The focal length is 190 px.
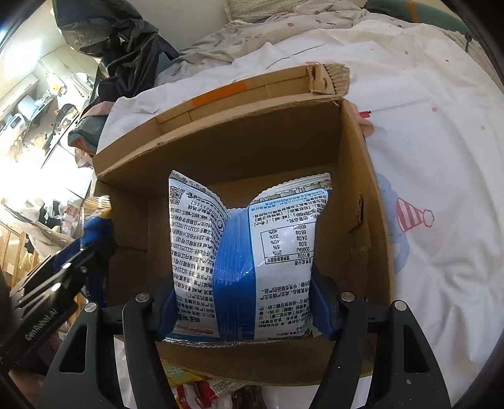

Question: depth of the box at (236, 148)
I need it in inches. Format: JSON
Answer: {"result_in": 6.5}

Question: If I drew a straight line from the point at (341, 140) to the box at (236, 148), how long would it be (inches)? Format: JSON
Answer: {"result_in": 3.6}

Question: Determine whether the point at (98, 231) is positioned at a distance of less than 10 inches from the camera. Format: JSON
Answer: {"result": true}

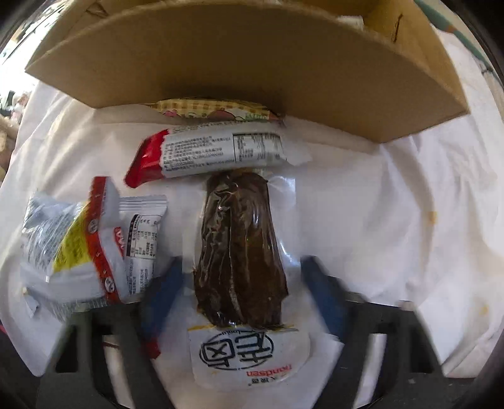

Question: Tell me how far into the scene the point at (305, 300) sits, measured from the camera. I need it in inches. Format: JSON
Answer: {"result_in": 4.0}

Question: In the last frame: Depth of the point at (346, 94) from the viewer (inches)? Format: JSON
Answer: {"result_in": 2.8}

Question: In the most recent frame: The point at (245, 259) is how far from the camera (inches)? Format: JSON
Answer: {"result_in": 3.6}

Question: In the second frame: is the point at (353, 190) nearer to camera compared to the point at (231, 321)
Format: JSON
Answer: {"result": false}

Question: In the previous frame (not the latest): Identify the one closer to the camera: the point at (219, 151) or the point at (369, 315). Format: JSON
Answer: {"result": "point at (369, 315)"}

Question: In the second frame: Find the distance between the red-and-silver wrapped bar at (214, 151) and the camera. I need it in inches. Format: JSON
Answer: {"result_in": 3.7}

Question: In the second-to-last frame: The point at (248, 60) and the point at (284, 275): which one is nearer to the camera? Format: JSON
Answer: {"result": "point at (284, 275)"}

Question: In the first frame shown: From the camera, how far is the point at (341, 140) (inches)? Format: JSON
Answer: {"result_in": 5.6}

